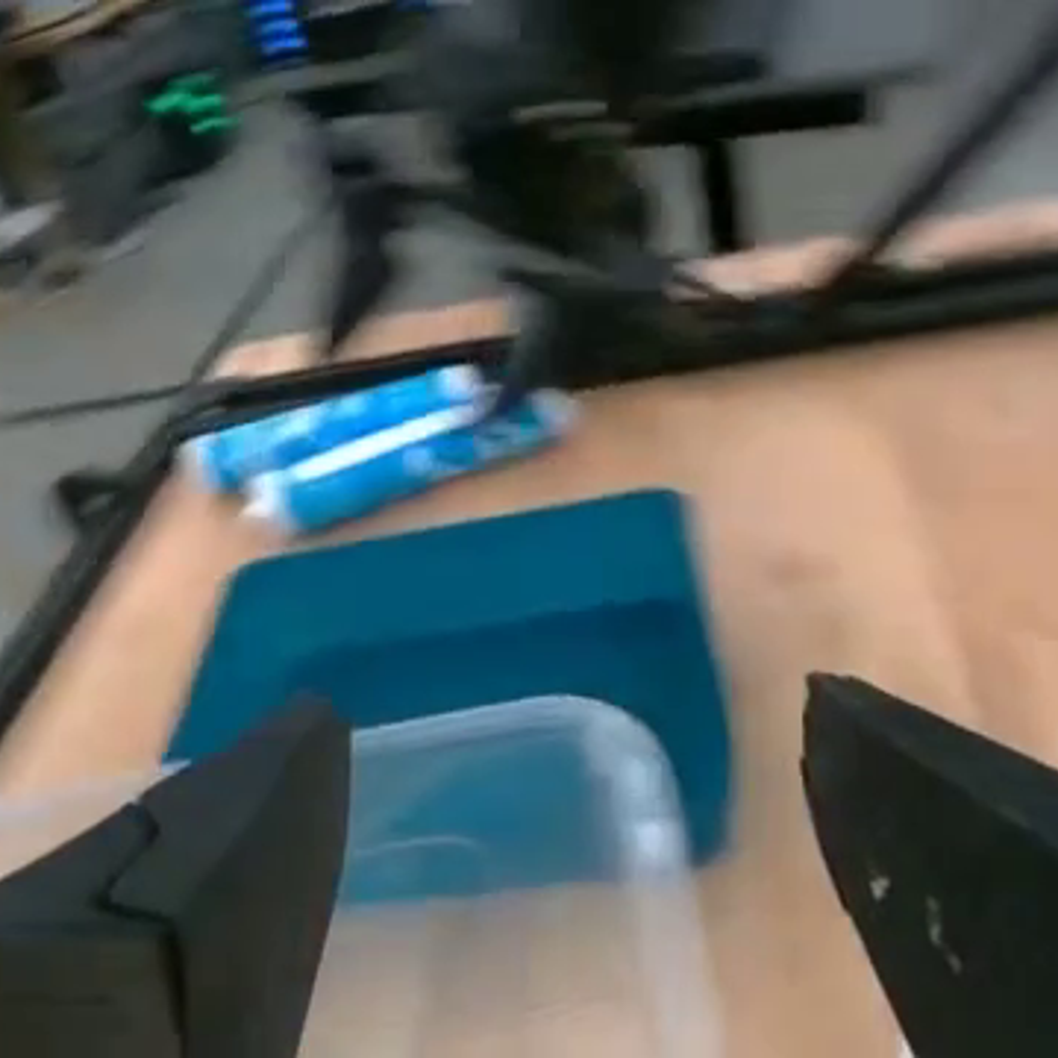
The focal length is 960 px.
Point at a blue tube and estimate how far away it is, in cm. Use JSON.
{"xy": [327, 489], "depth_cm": 63.5}
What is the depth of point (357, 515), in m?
0.653
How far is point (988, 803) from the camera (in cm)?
7.2
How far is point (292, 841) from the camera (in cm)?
8.1
